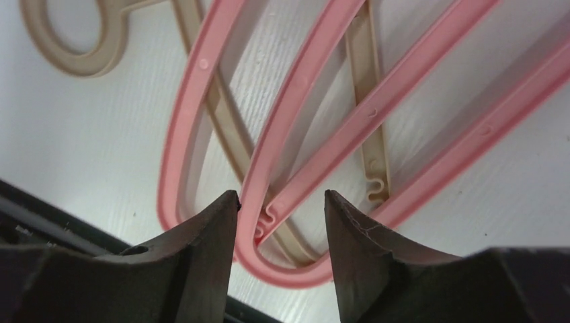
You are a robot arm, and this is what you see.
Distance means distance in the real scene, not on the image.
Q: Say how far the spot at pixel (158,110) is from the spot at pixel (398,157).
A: 16.2cm
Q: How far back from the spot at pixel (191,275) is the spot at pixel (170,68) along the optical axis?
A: 11.5cm
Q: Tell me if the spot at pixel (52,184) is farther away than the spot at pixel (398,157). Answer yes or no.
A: yes
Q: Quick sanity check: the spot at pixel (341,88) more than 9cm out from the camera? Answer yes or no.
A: yes
